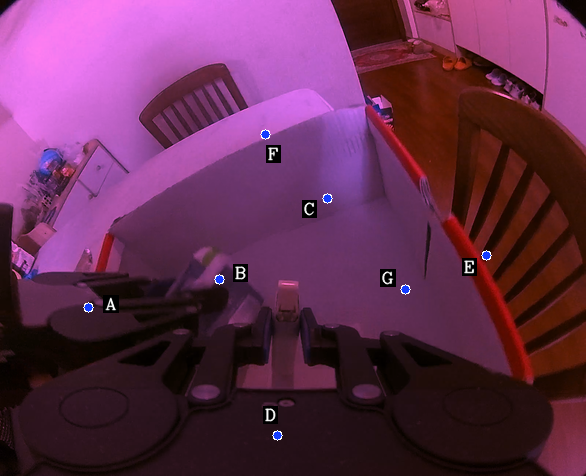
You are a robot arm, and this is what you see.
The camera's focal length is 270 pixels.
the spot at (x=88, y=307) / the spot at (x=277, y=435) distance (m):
0.13
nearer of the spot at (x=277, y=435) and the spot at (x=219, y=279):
spot at (x=277, y=435)
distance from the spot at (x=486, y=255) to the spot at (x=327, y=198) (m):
0.40
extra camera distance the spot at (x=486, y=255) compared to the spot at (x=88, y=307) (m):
0.32
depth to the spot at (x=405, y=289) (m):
0.21
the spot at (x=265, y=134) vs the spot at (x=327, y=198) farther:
spot at (x=265, y=134)
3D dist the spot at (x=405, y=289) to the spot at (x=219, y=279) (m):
0.15
